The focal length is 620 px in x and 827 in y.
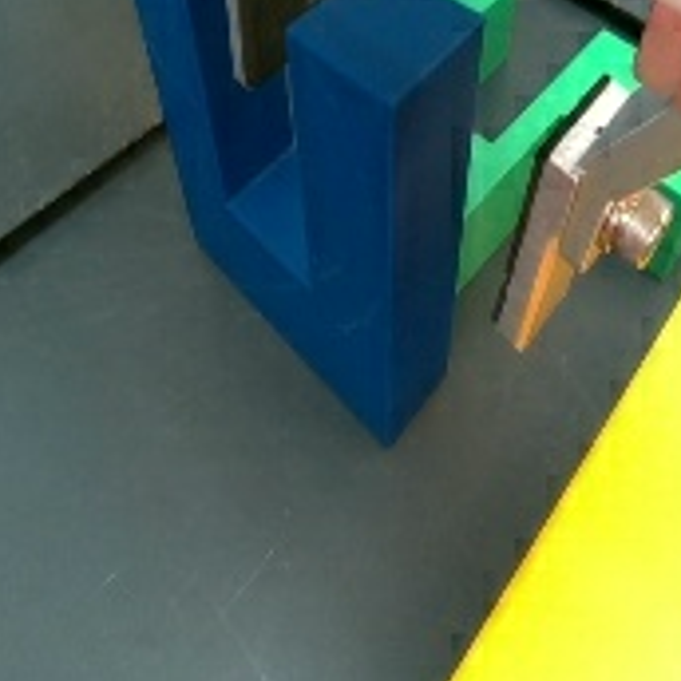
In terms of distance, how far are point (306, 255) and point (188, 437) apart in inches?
2.34

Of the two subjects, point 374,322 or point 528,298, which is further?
point 374,322

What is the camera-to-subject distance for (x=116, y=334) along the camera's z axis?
22.1cm

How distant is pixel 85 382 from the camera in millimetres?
213

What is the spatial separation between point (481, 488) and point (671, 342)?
61 mm

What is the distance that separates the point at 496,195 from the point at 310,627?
11.8 cm

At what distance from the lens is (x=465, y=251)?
8.22 inches

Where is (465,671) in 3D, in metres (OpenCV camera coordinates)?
(0.026, 0.051, 0.130)

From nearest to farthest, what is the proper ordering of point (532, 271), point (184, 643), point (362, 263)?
1. point (532, 271)
2. point (362, 263)
3. point (184, 643)

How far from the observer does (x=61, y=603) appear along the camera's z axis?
17.9cm

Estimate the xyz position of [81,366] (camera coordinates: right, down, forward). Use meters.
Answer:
(-0.090, 0.006, 0.216)

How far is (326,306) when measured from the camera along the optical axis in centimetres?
17.7

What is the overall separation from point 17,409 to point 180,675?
0.300 ft

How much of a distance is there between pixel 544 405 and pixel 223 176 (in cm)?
11.5

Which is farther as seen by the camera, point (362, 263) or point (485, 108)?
point (485, 108)

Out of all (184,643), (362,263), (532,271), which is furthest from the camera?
(184,643)

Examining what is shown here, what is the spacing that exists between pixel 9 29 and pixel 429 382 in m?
0.188

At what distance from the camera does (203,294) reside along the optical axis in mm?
227

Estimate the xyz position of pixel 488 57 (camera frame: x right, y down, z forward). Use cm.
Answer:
(6.5, -9.4, 26.7)

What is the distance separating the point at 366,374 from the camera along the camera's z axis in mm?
179

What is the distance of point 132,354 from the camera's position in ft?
0.710

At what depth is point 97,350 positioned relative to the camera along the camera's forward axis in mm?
218

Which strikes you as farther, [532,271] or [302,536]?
[302,536]
